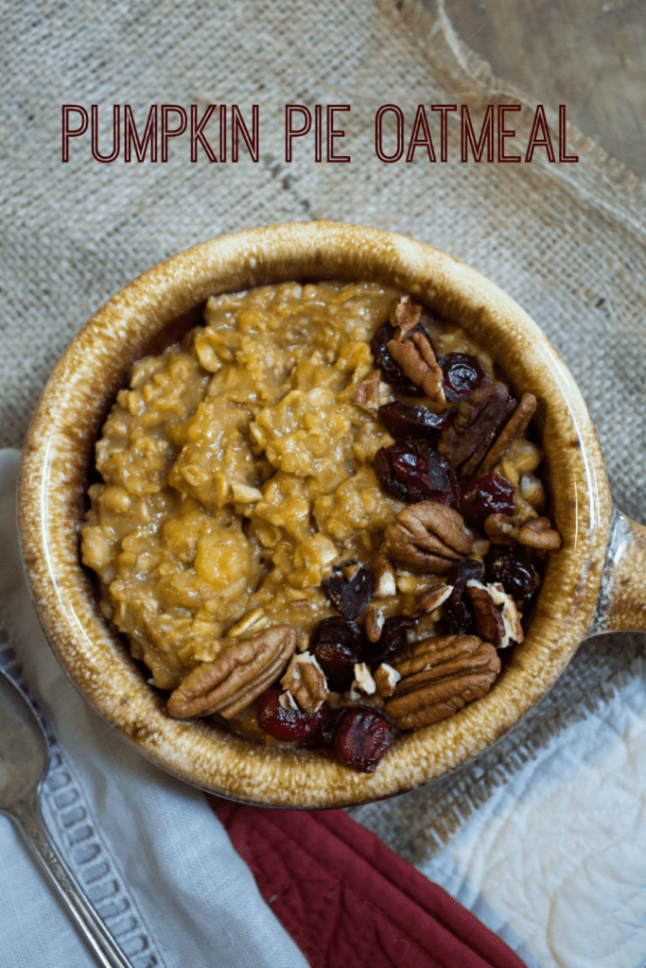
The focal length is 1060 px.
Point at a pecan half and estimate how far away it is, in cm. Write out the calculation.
Location: (235, 675)
Edges: (171, 716), (297, 635)
Span in pixels = √((297 − 171)² + (716 − 635)²) = 150 px
Real span ≈ 3.2 cm
Depth = focal length × real span / span in pixels = 1060 × 3.2 / 150 = 22.6 cm
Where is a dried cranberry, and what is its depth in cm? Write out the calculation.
Location: (415, 474)
Edges: (375, 456), (456, 490)
Span in pixels = √((456 − 375)² + (490 − 456)²) = 88 px
Real span ≈ 1.9 cm
Depth = focal length × real span / span in pixels = 1060 × 1.9 / 88 = 22.9 cm
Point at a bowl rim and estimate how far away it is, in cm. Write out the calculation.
Location: (86, 415)
Edges: (24, 522), (609, 497)
Span in pixels = √((609 − 24)² + (522 − 497)²) = 586 px
Real span ≈ 13.0 cm
Depth = focal length × real span / span in pixels = 1060 × 13.0 / 586 = 23.5 cm
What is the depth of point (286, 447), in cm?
22.6
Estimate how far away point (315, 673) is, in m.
0.227
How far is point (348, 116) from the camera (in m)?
0.296
